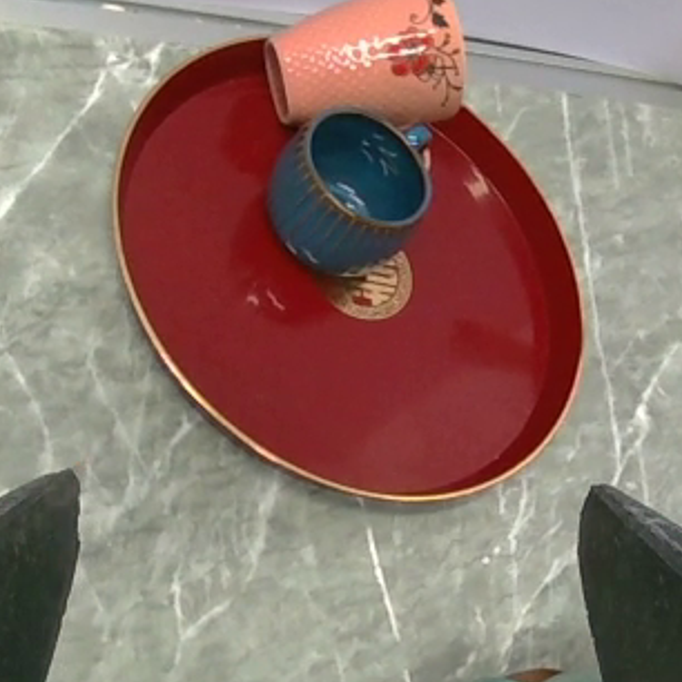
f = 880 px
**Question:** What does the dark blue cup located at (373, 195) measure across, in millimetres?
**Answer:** ~86 millimetres.

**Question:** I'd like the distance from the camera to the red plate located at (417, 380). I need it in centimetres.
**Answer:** ~51.4 centimetres.

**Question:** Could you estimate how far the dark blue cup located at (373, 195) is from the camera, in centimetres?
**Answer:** ~50.9 centimetres.

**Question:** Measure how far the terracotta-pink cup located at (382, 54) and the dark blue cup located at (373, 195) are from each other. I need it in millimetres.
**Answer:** ~78 millimetres.

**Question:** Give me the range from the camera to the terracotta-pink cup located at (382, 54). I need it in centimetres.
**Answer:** ~49.0 centimetres.

